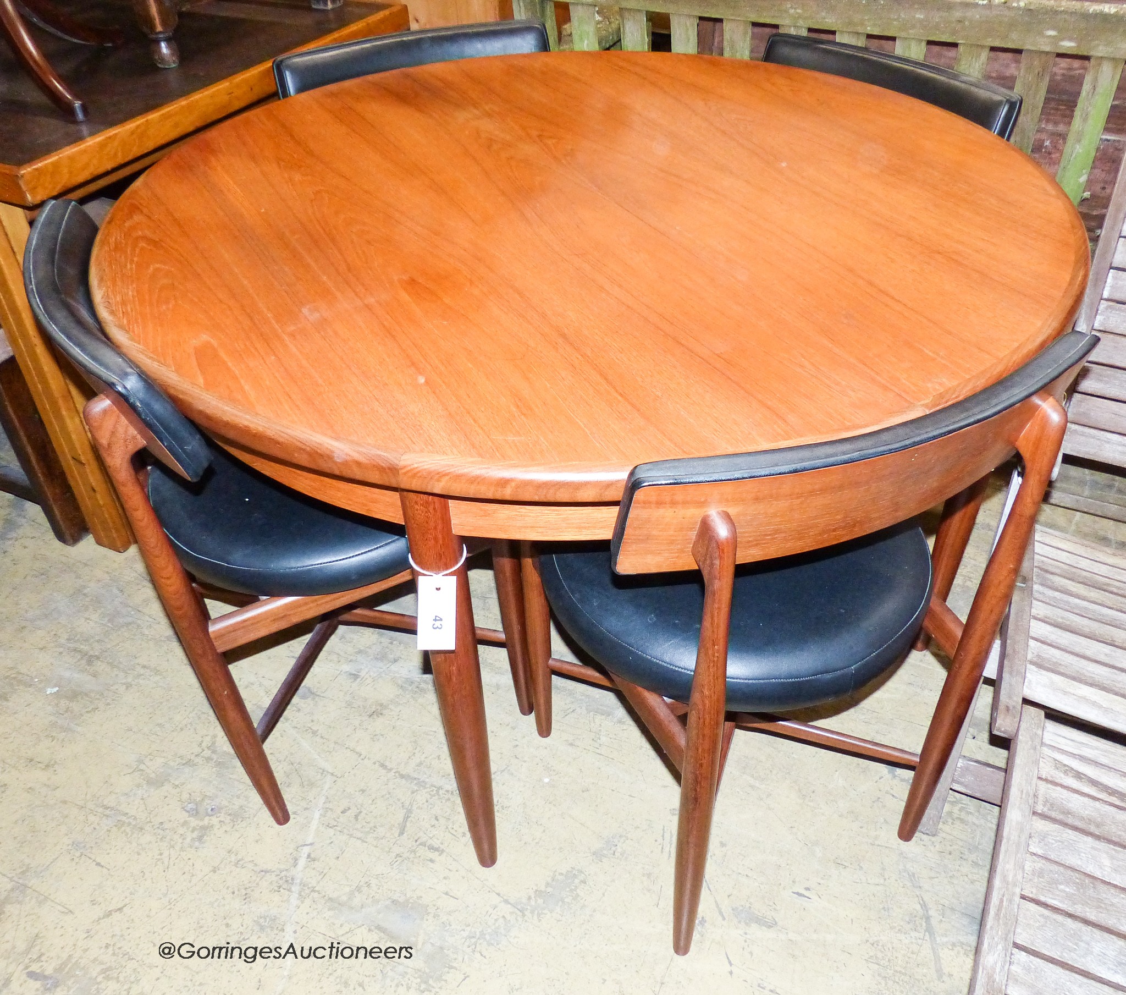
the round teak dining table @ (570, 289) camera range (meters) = 1.55
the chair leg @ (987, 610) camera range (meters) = 1.54
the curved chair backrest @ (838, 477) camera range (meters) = 1.27
